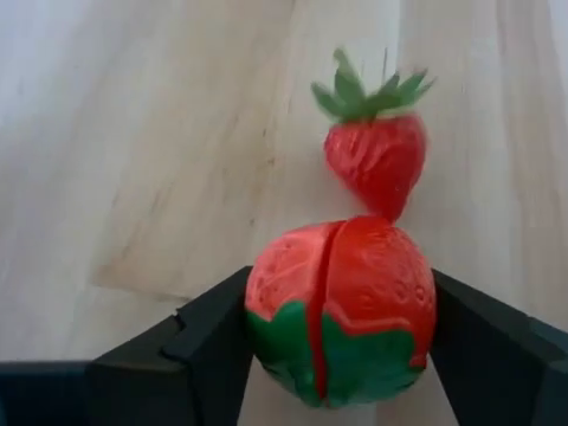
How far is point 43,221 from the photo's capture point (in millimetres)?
120

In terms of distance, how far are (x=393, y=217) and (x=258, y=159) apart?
0.049 meters

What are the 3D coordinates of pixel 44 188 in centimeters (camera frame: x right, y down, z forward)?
(-7.5, -0.8, 12.3)

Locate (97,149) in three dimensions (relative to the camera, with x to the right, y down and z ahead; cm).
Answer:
(-6.1, -2.1, 12.9)

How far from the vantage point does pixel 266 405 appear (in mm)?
104

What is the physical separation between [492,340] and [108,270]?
0.336 feet

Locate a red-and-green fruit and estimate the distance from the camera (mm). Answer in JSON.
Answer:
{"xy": [339, 311], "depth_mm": 72}

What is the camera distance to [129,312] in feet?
0.367

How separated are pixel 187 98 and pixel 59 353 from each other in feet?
0.293

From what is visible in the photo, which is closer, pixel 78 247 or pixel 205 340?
pixel 205 340

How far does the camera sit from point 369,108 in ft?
0.355

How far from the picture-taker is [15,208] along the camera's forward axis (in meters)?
0.121

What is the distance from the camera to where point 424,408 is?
105mm

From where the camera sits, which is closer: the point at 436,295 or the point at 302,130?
the point at 436,295

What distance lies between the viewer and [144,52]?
0.472ft

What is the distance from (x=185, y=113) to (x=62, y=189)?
4.7cm

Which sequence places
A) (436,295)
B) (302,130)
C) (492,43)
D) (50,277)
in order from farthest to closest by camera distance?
(492,43)
(302,130)
(50,277)
(436,295)

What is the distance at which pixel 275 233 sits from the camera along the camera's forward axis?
0.123m
